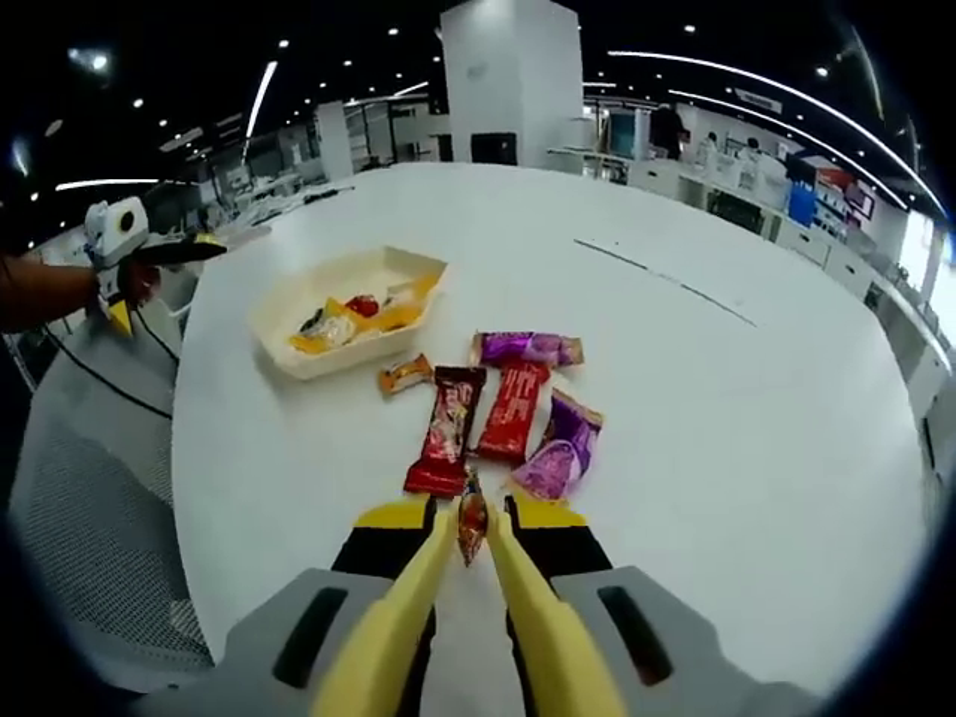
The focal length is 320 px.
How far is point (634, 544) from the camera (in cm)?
13.5
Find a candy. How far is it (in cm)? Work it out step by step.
Position in the image: (548, 350)
Edges: (473, 347), (582, 350)
Size in pixels = sqrt((582 - 473)^2 + (350 - 347)^2) = 109 px
Physical size ≈ 8.6 cm
Depth = focal length * physical size / size in pixels = 320 * 8.6 / 109 = 25.2 cm
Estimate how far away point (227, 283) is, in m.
0.47
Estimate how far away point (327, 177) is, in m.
5.02
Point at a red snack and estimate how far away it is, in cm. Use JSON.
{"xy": [502, 441], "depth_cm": 18.2}
